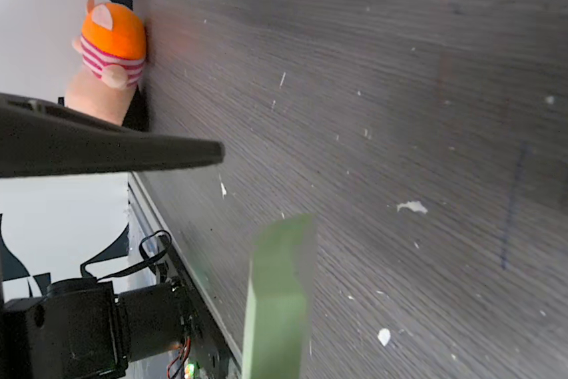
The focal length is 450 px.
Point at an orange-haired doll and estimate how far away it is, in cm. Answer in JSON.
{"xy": [108, 44], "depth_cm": 51.6}
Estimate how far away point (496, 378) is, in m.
0.154
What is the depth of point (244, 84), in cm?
31.0
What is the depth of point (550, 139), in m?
0.130
